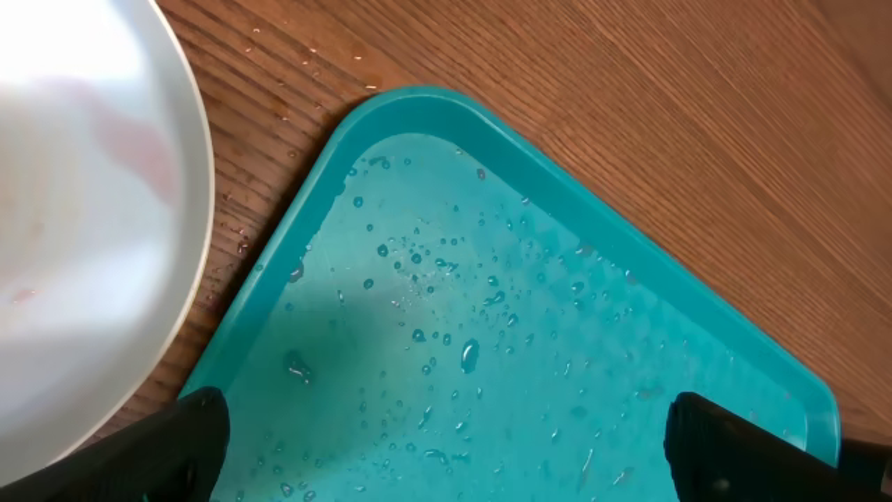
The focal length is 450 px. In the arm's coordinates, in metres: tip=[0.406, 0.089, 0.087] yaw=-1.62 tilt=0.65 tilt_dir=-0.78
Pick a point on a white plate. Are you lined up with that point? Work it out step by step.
White plate: pixel (84, 209)
Where the gripper would land if it went straight down: (341, 341)
Error right in the picture: about -0.080 m
Error up in the picture: about 0.046 m
Picture right, in the arm's axes = (cos(yaw), sin(yaw)) = (cos(-1.62), sin(-1.62)) = (-0.049, -0.999)
Picture up, in the arm's axes = (-sin(yaw), cos(yaw)) = (0.999, -0.049)
Move = error right * picture right + error up * picture up = -0.080 * (-0.049, -0.999) + 0.046 * (0.999, -0.049) = (0.050, 0.078) m
Target = tip + move = (0.406, 0.089) + (0.050, 0.078) = (0.456, 0.167) m
Distance to move = sqrt(0.050^2 + 0.078^2) = 0.093 m
Lined up (within 0.02 m)? 0.093 >= 0.02, so no
